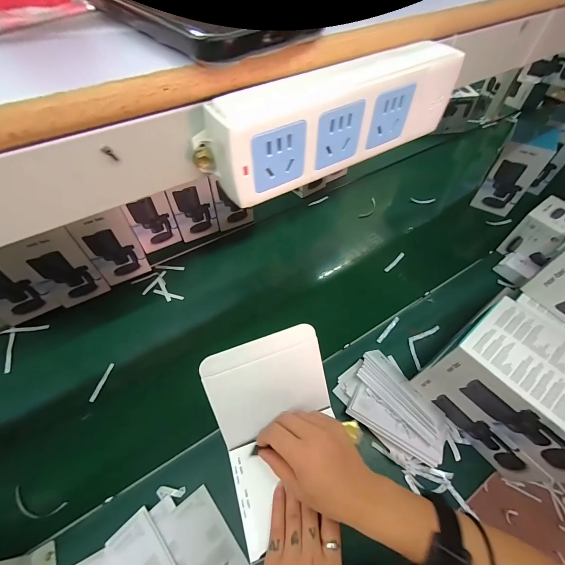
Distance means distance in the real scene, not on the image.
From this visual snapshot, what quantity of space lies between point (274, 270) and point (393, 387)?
60.2 centimetres

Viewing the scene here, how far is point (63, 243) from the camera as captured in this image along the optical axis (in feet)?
2.126

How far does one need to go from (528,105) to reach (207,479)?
2031 millimetres

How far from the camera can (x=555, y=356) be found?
44.3cm

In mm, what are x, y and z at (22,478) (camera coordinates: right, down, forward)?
(-504, 380, 561)

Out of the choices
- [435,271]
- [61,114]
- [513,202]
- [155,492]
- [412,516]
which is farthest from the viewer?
[435,271]

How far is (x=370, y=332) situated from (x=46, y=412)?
0.759 meters

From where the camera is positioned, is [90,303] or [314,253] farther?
[314,253]

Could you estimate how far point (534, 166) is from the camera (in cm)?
82.9

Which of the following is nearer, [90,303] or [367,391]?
[367,391]

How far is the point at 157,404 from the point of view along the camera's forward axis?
65.9 centimetres

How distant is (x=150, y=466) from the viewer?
1.970ft

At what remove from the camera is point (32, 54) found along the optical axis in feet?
0.542

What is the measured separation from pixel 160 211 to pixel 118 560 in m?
0.735

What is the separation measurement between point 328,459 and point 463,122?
1434 mm

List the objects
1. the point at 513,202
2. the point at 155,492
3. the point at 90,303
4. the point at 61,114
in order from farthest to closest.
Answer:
the point at 513,202, the point at 90,303, the point at 155,492, the point at 61,114

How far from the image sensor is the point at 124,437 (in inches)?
24.27

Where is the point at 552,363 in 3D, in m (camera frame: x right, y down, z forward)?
(0.409, 0.122, 0.437)

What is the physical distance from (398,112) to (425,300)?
0.687m

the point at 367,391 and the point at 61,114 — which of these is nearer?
the point at 61,114

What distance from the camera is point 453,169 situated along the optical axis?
1701mm

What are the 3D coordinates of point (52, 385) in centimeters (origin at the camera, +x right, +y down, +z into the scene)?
(-55.5, 25.0, 69.9)

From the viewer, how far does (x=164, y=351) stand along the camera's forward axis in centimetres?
70.5
